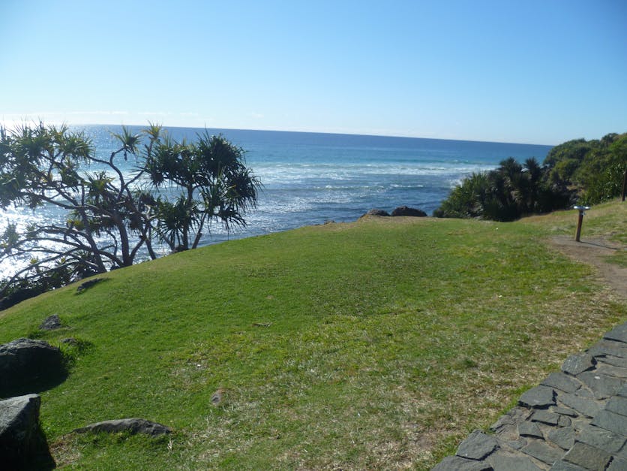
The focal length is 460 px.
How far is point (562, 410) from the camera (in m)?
5.094
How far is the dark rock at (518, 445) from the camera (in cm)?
464.5
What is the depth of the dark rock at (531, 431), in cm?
482.4
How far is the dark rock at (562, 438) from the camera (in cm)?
463.7
